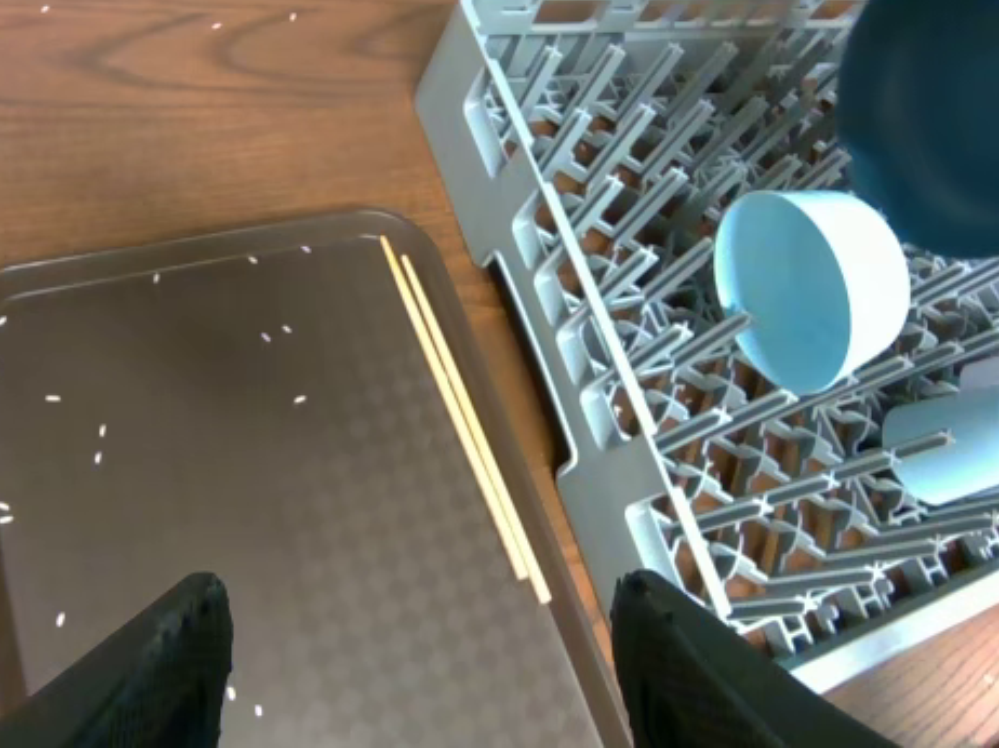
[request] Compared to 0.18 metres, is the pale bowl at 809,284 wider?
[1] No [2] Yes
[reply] [1]
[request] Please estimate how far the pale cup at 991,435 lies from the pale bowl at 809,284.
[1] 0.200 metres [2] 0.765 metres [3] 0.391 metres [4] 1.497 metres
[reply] [1]
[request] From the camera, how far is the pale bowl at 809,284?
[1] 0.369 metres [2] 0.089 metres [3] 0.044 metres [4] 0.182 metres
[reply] [1]
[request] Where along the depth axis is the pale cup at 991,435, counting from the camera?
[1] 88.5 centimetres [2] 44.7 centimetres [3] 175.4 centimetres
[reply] [2]
